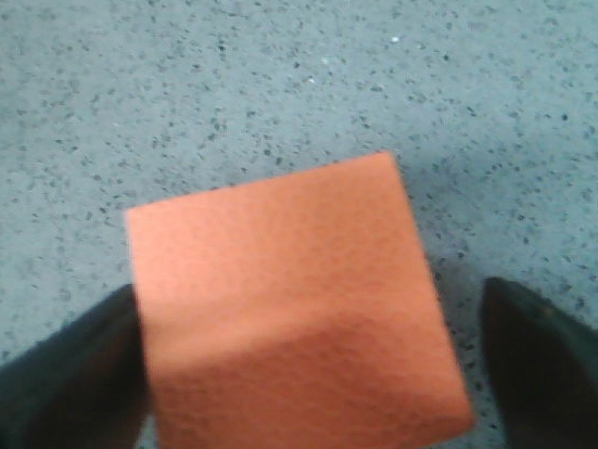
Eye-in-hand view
As seen in the photo, which lies farther from the camera: pixel <110, 355> or pixel <573, 258>?
=> pixel <573, 258>
Depth reading at pixel <431, 247>?
=> 17.0 cm
Pixel <422, 439> and pixel <454, 235>: which of them is farther from the lens?
=> pixel <454, 235>
Please tell me the depth of pixel <458, 155> as seen from the camera.
=> 17.9 cm
